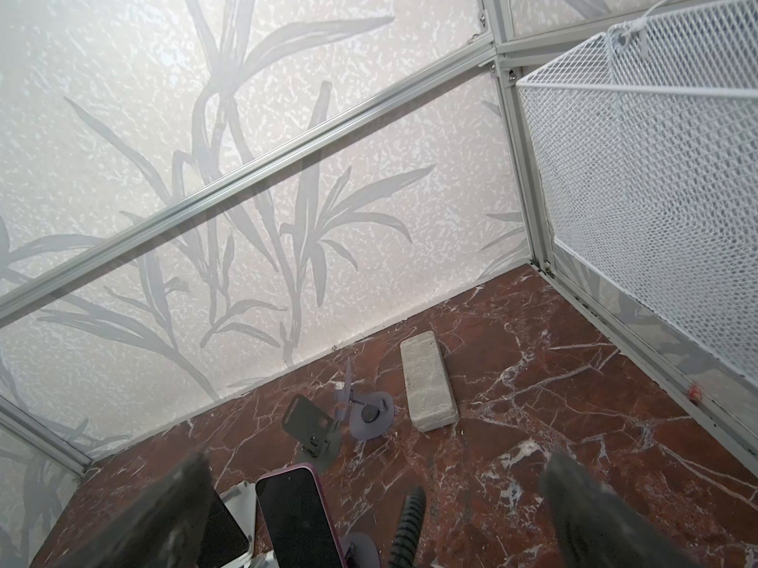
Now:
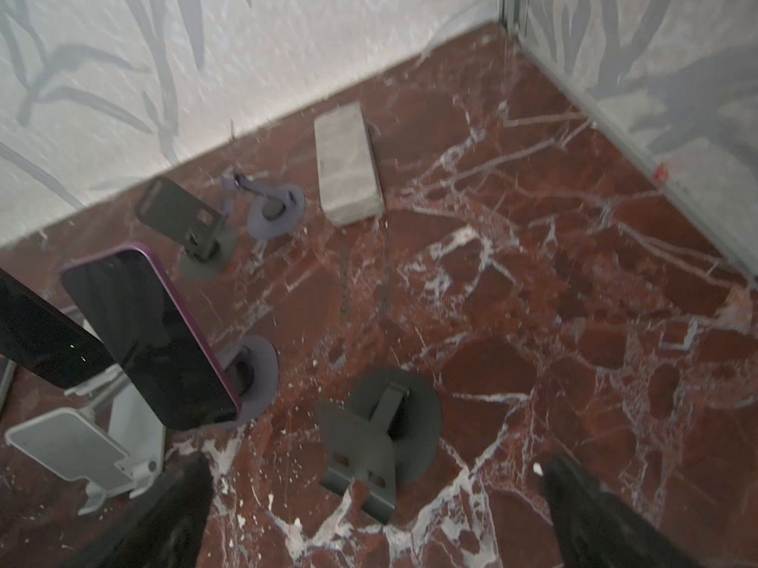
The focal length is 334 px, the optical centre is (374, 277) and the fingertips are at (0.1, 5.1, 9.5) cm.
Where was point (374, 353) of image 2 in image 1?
[462, 559]
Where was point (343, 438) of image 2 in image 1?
out of view
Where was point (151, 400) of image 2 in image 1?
out of view
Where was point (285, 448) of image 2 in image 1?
out of view
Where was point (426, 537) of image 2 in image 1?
out of view
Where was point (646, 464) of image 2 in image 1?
out of view
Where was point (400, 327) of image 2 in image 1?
[483, 534]
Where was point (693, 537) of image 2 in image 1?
out of view
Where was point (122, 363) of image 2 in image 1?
[277, 555]
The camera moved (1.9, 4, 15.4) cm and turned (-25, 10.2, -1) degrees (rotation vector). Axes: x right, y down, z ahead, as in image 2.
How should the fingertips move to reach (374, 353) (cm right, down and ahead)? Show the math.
Same point in image 1: (462, 559)
Lens distortion: small, but non-square pixels can throw off triangulation
Depth ≈ 31.0 cm
Right of the camera ≈ 0.0 cm
Down from the camera ≈ 6.5 cm
From the fingertips = (right, down, depth) - fingertips = (0.0, 6.5, 31.0) - (0.1, 5.1, 9.5) = (-0.1, 1.4, 21.5) cm
Is that point where the fingertips would close? no
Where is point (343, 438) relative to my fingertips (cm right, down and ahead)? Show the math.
Same point in image 1: out of view, so can't triangulate
Depth ≈ 23.3 cm
Right of the camera ≈ -2.1 cm
Down from the camera ≈ 10.5 cm
From the fingertips = (right, down, depth) - fingertips = (-2.1, 10.5, 23.3) - (0.1, 5.1, 9.5) = (-2.2, 5.4, 13.8) cm
Is that point where the fingertips would close? no
